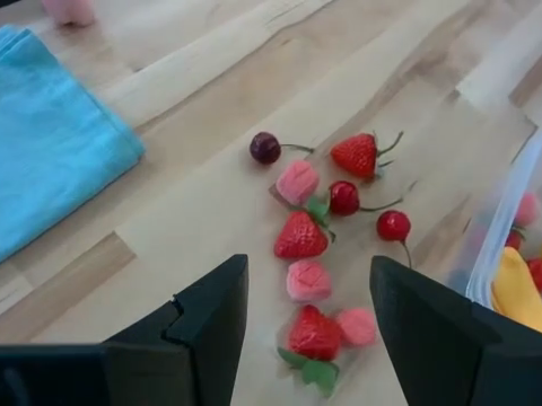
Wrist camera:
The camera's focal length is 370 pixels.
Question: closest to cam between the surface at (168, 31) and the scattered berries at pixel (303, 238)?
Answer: The scattered berries at pixel (303, 238)

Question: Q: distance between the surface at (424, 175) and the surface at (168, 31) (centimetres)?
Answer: Roughly 24.2 centimetres

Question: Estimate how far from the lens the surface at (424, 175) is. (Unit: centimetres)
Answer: Roughly 30.8 centimetres

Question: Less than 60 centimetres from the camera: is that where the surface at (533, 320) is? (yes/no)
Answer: Yes

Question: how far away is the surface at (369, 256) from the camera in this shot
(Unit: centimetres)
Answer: Roughly 26.9 centimetres

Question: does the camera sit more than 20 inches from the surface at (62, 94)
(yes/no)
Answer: No

